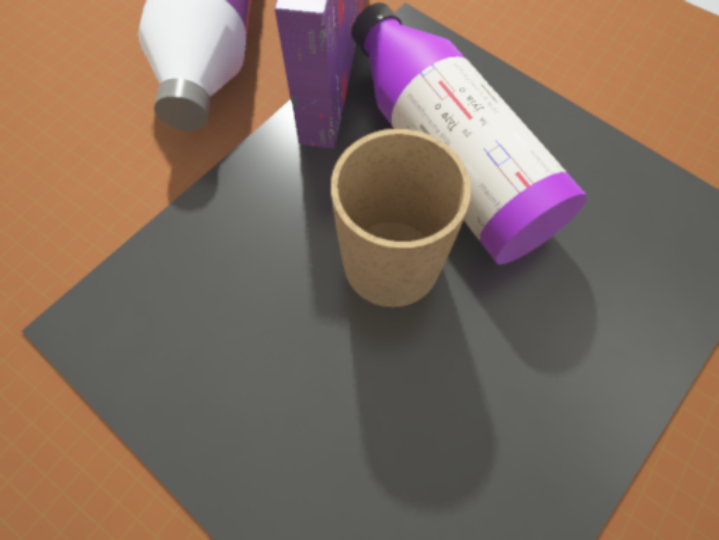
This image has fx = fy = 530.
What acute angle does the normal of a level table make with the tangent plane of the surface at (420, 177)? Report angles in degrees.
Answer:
2 degrees
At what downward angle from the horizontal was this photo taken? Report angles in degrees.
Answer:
66 degrees
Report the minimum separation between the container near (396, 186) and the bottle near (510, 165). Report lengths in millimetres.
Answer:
12 millimetres
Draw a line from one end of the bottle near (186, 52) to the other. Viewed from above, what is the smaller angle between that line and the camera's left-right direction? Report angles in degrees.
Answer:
90 degrees
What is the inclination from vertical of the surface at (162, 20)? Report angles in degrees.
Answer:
56 degrees
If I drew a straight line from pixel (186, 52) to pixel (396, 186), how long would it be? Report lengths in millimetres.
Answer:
145 millimetres
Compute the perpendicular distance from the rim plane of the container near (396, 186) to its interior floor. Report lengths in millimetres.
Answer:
77 millimetres
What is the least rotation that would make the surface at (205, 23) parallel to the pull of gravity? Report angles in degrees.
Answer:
47 degrees
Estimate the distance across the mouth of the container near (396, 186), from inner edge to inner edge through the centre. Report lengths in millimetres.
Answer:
55 millimetres
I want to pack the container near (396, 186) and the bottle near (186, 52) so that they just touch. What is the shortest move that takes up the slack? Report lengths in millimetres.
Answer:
105 millimetres
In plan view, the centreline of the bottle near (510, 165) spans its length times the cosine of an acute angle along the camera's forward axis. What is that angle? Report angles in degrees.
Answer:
30 degrees
